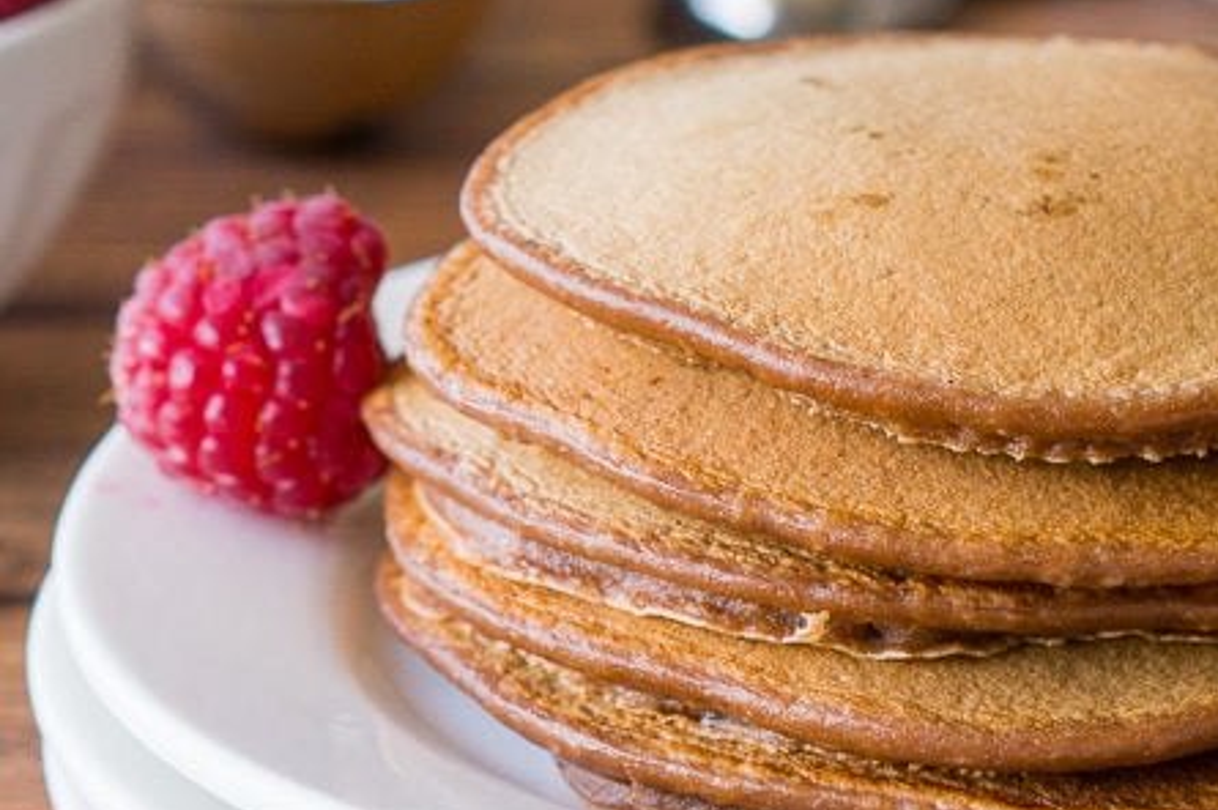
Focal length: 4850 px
In camera coordinates, the top pancake at <1014, 233> has a depth of 37.0 cm.
Measured from the camera, the raspberry at <258, 357> is 39.6 cm away.
The pancake at <1025, 800> and the top pancake at <1014, 233> sit about 4.5 cm from each other.
Looking through the camera, the pancake at <1025, 800> is about 35.1 cm away.
The distance from pixel <989, 778> to the raspberry at <258, 357> is 7.9 cm.
The estimated depth of pixel <578, 524> from the camera is 36.2 cm.
